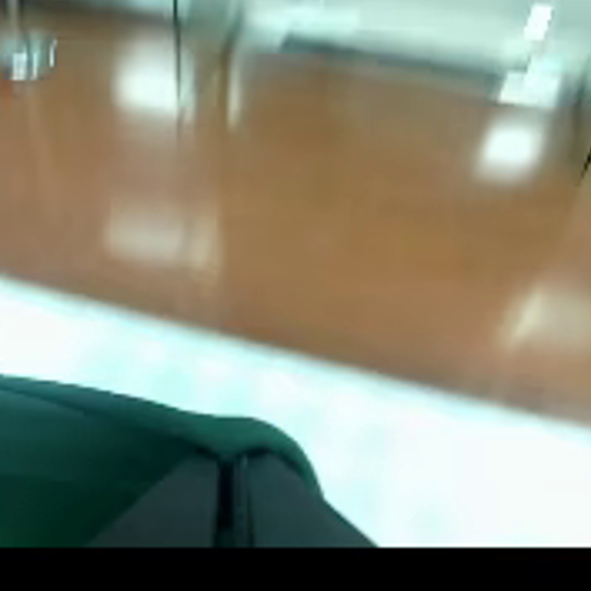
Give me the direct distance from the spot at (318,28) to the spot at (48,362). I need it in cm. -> 100.1cm
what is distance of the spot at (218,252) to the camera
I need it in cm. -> 104.2cm
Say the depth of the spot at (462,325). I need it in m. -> 0.975m
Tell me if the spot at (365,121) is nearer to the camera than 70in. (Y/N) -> Y
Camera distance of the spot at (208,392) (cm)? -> 82.8cm
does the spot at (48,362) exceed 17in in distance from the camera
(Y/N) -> Y
